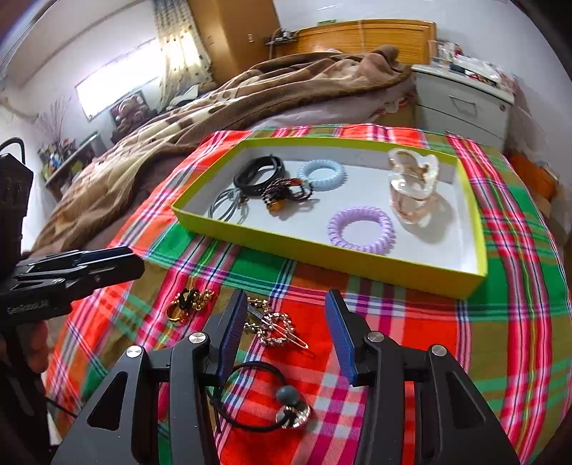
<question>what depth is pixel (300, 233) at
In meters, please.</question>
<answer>0.187</answer>
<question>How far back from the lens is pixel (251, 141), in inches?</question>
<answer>11.1</answer>
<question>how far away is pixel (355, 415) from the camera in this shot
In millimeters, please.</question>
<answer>92</answer>
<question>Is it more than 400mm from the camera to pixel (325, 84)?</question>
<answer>yep</answer>
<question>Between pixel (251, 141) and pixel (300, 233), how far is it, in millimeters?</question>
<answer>171</answer>
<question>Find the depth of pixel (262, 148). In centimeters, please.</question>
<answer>28.2</answer>
